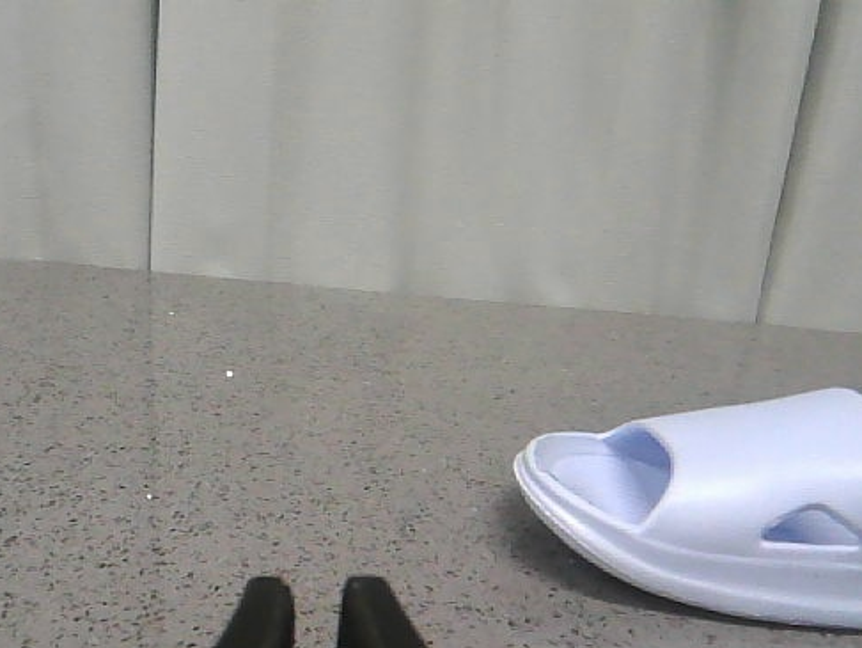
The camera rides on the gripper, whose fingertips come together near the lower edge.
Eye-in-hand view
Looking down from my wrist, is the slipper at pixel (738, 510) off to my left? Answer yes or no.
No
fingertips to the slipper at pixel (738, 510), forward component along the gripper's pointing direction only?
Approximately 14.9 cm
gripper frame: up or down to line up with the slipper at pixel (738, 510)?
Down
